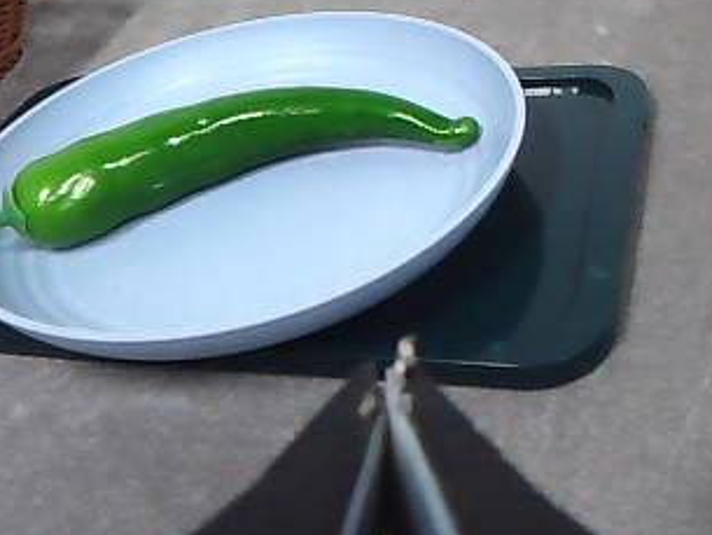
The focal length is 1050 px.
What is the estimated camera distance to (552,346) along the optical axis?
28.8 centimetres

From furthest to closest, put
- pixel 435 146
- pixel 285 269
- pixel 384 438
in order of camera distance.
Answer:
pixel 435 146
pixel 285 269
pixel 384 438

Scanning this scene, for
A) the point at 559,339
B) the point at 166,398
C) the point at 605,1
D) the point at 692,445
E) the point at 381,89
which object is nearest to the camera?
the point at 692,445

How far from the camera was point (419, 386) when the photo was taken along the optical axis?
0.122 m

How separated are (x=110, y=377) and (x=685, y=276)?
0.175 metres

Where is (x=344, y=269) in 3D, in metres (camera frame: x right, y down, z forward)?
(-0.004, 0.001, 0.331)

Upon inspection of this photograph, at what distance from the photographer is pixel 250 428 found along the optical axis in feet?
0.981

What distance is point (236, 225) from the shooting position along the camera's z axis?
0.363 metres

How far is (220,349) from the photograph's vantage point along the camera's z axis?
30.0 centimetres

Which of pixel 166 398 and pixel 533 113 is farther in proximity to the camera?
pixel 533 113

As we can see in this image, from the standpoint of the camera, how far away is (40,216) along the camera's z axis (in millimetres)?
354

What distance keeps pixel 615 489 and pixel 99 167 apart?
0.657ft

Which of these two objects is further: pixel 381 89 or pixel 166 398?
pixel 381 89

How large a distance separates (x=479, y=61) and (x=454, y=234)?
0.101 meters

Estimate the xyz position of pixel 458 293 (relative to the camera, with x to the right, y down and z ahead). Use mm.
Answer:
(31, 8, 317)

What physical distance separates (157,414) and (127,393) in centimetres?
1.5

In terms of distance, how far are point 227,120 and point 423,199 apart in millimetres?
77

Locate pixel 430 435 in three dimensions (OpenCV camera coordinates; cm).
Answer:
(0.8, 1.7, 10.8)

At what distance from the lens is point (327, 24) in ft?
1.387

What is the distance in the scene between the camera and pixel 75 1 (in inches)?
22.38

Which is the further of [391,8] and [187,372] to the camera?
[391,8]

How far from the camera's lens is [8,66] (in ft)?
1.671

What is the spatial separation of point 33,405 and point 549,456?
0.511 ft
